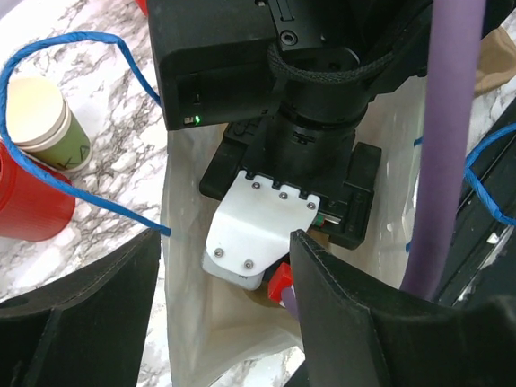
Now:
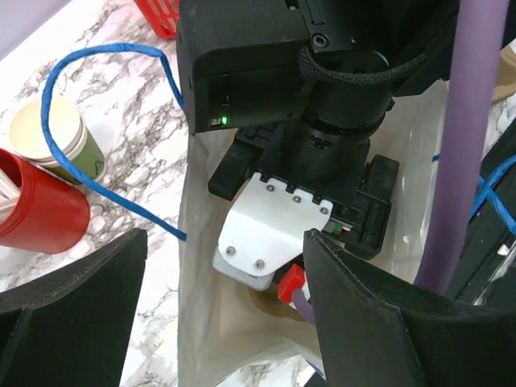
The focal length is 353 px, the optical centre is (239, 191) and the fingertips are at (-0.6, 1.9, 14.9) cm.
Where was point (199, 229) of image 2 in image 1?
[186, 223]
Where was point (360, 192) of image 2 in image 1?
[346, 183]
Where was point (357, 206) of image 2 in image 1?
[344, 199]
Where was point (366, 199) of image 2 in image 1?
[349, 189]
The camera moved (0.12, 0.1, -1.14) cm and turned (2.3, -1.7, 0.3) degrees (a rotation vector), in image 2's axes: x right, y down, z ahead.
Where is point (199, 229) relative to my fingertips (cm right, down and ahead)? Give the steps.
In image 1: (186, 223)
Lens distortion: small
With the camera's turn undone = (186, 223) rotated by (-2.3, 1.7, -0.3) degrees = (197, 237)
Shift in y = 237 − 229 = 8 px, too small to triangulate
Depth ≈ 27.2 cm
Right of the camera = (x − centre x) × depth ÷ focal length = (199 − 239) × 27.2 ÷ 353 = -3.1 cm
Down from the camera = (y − centre y) × depth ÷ focal length = (229 − 191) × 27.2 ÷ 353 = 2.9 cm
Offset = (right, down, depth) − fingertips = (-3.1, 2.9, 27.2) − (-0.6, 1.9, 14.9) = (-2.5, 1.0, 12.3) cm
Is that point where the fingertips would close? no
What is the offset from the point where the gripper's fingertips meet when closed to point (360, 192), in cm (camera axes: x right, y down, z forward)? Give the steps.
In image 1: (346, 183)
Lens distortion: small
With the camera's turn undone = (346, 183) rotated by (-2.3, 1.7, -0.3) degrees = (358, 197)
Shift in y = 197 − 192 = 5 px, too small to triangulate
Depth ≈ 26.8 cm
Right of the camera = (x − centre x) × depth ÷ focal length = (360 − 239) × 26.8 ÷ 353 = 9.2 cm
Down from the camera = (y − centre y) × depth ÷ focal length = (192 − 191) × 26.8 ÷ 353 = 0.1 cm
Offset = (right, down, depth) − fingertips = (9.2, 0.1, 26.8) − (-0.6, 1.9, 14.9) = (9.8, -1.8, 11.9) cm
Is that point where the fingertips would close? no
